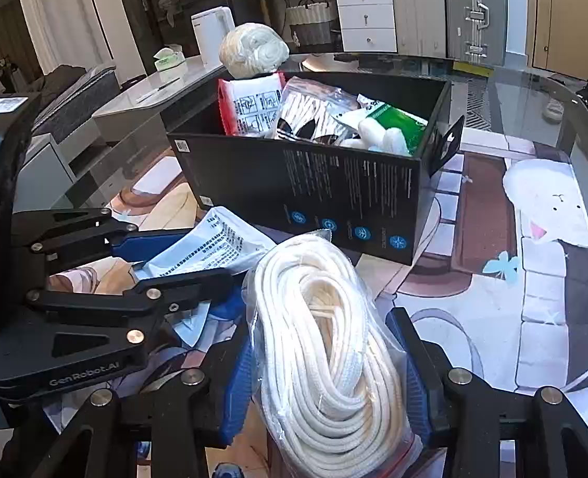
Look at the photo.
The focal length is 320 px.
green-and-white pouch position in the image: x=391, y=120
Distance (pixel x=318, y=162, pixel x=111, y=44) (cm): 357.3
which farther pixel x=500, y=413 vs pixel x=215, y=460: pixel x=215, y=460
